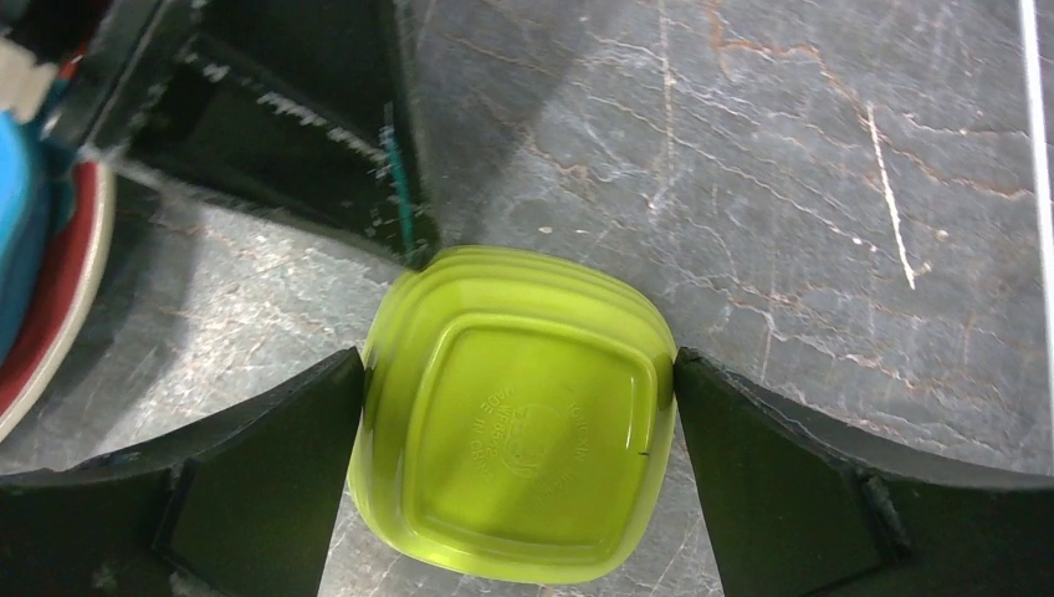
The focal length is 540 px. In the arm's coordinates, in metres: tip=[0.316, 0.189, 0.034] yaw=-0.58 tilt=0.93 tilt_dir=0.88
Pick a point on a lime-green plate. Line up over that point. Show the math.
Lime-green plate: pixel (510, 454)
Spot straight below the gripper: (518, 360)
Error right in the image ≈ -0.003 m
Error up in the image ≈ -0.022 m
Image right, in the arm's axes = (cos(yaw), sin(yaw)) = (cos(-0.58), sin(-0.58)) = (0.836, -0.548)
Image up, in the arm's axes = (-sin(yaw), cos(yaw)) = (0.548, 0.836)
Move = error right × image right + error up × image up = -0.003 × (0.836, -0.548) + (-0.022) × (0.548, 0.836) = (-0.015, -0.017) m
Target = tip + move = (0.316, 0.189) + (-0.015, -0.017) = (0.301, 0.172) m
Distance to move = √((-0.015)² + (-0.017)²) = 0.023 m
Lined up to begin with (within 0.02 m)? 0.023 ≥ 0.02, so no
